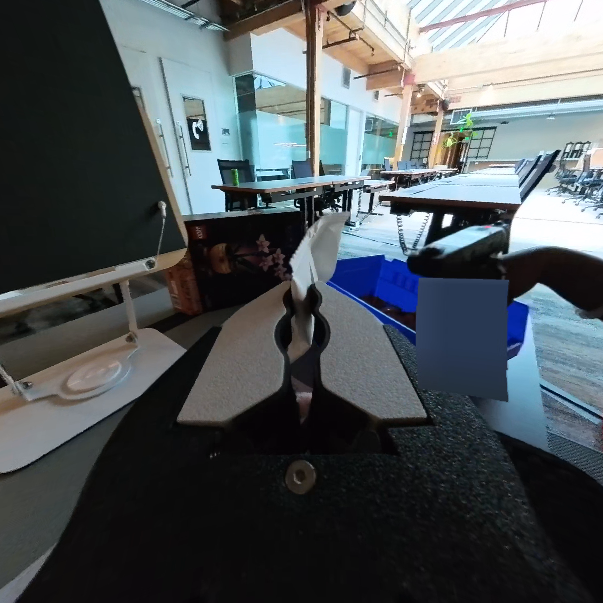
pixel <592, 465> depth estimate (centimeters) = 31.2
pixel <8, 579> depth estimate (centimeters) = 19.1
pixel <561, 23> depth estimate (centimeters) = 440.9
